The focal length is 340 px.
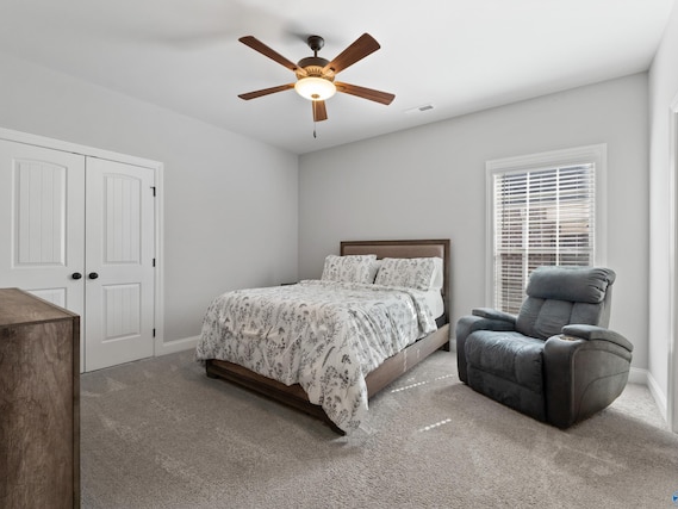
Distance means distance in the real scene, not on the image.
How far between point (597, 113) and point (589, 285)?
1729 mm

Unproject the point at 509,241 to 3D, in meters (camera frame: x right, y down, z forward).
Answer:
(1.86, -0.14, 3.73)

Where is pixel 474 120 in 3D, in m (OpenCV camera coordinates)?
(1.56, -1.53, 3.91)

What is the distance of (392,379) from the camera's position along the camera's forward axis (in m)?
2.80

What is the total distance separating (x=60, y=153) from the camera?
313cm

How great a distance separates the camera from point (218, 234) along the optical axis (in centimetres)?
442

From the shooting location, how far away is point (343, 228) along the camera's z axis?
509cm

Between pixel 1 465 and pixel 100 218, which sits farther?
pixel 100 218

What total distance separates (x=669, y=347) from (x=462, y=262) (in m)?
1.95

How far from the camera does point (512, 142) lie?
12.0ft

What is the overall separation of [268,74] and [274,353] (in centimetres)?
243

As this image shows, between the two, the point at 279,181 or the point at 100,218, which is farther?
the point at 279,181

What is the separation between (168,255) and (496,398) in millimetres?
3594

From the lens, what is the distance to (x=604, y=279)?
8.60 feet

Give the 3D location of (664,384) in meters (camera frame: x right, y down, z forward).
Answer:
(2.35, 0.94, 2.45)

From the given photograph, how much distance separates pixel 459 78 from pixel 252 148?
288cm

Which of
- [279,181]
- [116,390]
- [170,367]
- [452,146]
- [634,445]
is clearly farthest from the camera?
[279,181]

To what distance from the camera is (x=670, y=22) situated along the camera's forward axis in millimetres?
2316

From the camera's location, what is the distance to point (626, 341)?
7.92 feet

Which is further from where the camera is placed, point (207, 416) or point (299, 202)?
point (299, 202)

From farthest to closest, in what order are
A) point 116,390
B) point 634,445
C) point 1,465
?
point 116,390 > point 634,445 > point 1,465

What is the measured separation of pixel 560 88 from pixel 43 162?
4855 millimetres

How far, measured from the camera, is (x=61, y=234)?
3148mm
